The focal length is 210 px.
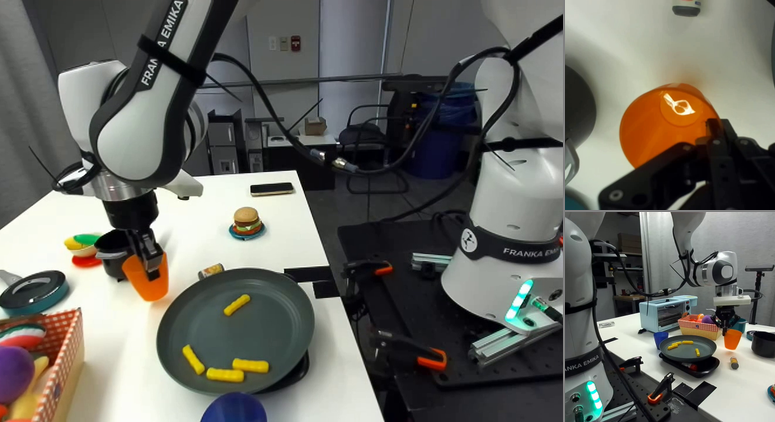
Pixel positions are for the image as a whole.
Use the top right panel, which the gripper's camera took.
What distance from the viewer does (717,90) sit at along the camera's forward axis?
0.239m

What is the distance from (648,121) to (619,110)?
0.068 metres

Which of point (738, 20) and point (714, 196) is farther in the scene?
point (738, 20)

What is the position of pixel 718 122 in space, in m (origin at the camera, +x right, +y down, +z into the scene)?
(0.036, 0.013, 0.157)

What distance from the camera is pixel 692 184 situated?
0.405 ft

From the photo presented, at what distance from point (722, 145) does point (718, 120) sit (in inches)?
1.54

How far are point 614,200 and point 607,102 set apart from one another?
181 mm

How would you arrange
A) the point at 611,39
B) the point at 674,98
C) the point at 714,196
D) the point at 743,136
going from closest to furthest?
1. the point at 714,196
2. the point at 674,98
3. the point at 611,39
4. the point at 743,136

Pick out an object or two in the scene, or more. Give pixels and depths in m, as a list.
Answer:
- bottle [686, 8]: 0.196 m
- orange cup [653, 125]: 0.206 m

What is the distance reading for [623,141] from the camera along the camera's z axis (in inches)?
6.99

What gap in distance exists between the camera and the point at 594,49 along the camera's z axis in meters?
0.235

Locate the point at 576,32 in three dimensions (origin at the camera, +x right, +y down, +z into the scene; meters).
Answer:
(-0.099, -0.076, 0.230)

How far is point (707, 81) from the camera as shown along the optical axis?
23.7cm

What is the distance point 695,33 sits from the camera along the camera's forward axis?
0.728ft

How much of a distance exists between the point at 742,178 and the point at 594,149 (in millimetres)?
215

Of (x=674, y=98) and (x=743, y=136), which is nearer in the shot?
(x=674, y=98)

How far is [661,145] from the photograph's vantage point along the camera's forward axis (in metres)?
0.204

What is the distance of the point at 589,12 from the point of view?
0.731 ft
